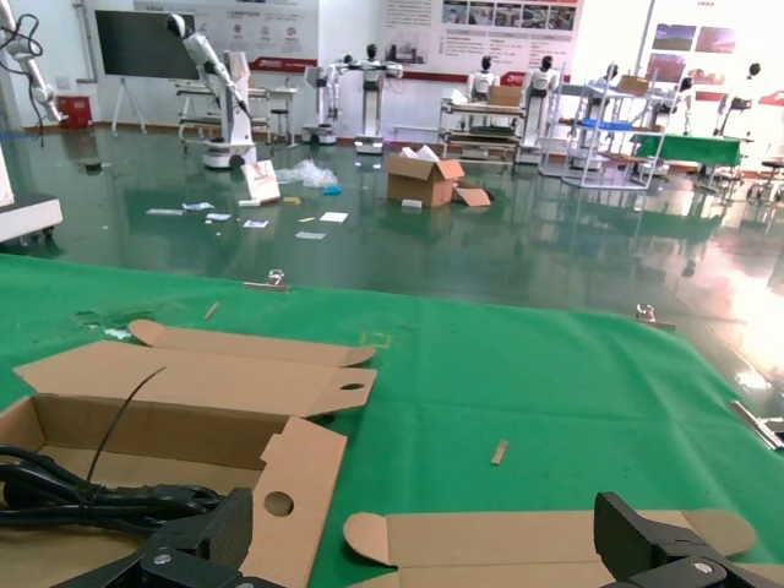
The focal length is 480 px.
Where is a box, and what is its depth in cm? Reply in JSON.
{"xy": [420, 180], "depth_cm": 403.9}
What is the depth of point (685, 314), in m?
2.49
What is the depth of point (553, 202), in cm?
432.8
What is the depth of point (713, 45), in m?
4.92
